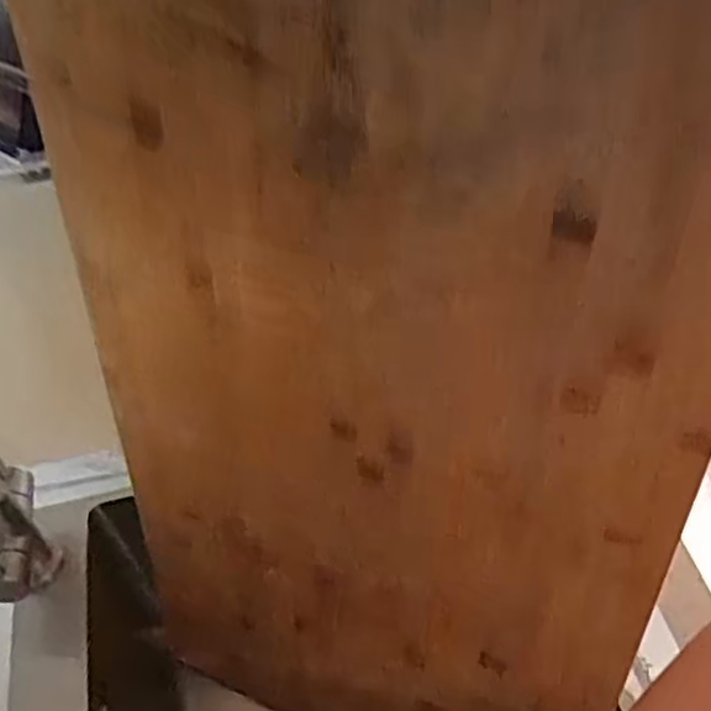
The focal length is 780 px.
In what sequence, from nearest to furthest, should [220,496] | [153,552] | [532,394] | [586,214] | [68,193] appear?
[586,214] < [532,394] < [68,193] < [220,496] < [153,552]

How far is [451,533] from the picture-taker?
0.44 metres

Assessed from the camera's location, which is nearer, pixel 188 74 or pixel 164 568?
pixel 188 74

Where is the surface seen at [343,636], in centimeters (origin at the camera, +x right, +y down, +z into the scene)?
(-0.9, 20.3, 54.7)

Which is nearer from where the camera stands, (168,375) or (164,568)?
(168,375)

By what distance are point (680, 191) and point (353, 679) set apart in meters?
0.42

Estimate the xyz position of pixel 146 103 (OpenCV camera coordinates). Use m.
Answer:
(-0.098, -0.117, 0.421)

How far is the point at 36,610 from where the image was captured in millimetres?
582

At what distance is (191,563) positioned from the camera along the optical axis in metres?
0.61

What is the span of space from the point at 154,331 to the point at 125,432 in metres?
0.10

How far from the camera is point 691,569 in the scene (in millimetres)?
499

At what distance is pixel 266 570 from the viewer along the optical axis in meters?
0.56

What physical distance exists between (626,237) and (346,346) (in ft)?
0.52

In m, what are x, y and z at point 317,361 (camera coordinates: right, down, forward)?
(-0.019, 0.005, 0.440)

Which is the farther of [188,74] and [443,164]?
[188,74]

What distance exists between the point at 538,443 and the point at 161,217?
23.7 centimetres

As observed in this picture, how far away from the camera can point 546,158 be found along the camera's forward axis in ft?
1.04

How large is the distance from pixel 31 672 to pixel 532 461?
422 millimetres

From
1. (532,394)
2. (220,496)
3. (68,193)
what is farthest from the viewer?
(220,496)

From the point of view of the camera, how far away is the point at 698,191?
29.4cm

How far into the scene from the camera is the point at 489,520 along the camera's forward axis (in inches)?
16.57

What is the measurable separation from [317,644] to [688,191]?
42.0cm

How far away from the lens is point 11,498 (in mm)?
567
